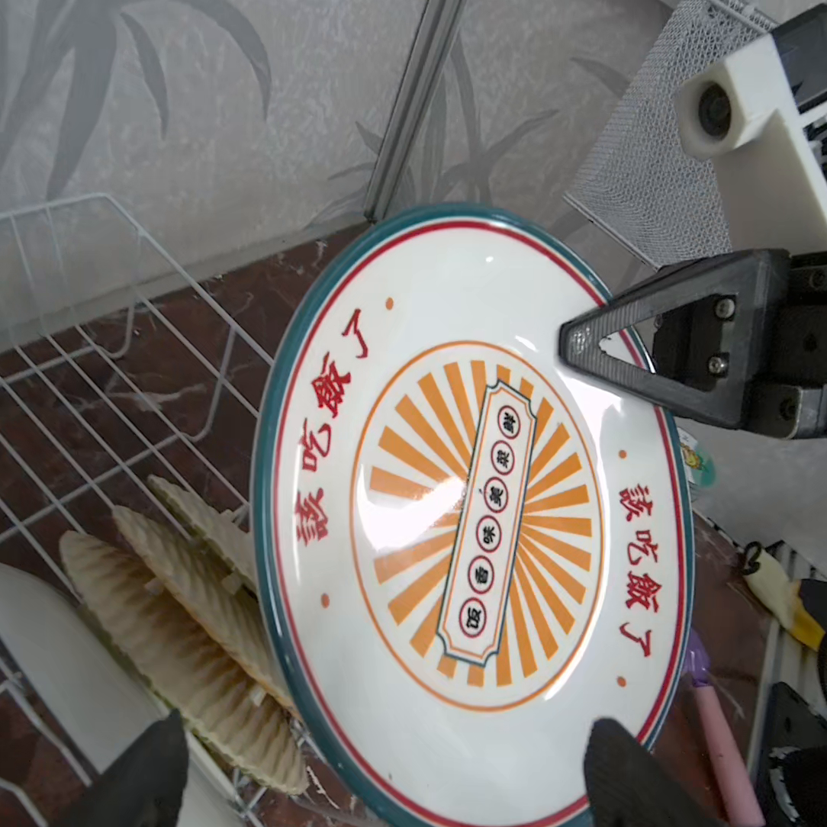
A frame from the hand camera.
- So is the white sunburst plate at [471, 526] left of the fingers, or right of them?
A: left B: right
- B
- How far should the end effector advance along its axis to be level with the white sunburst plate?
A: 92 millimetres B: 41 millimetres C: 61 millimetres
- A
